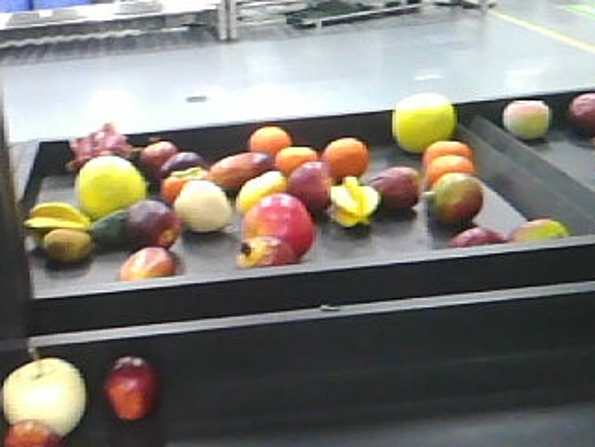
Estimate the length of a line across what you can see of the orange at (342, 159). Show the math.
True size ≈ 7.7 cm
Edge pixels: (322, 159), (369, 159)
Size in the image = 369 − 322 = 47 px
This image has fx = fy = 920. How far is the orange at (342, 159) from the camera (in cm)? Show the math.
Distance = focal length × true size / size in the image = 920 × 7.7 / 47 = 150.7 cm
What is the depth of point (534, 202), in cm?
136.7
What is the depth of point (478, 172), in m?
1.548
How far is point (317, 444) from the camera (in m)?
0.879
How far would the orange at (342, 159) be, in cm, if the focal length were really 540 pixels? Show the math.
Distance = focal length × true size / size in the image = 540 × 7.7 / 47 = 88.5 cm
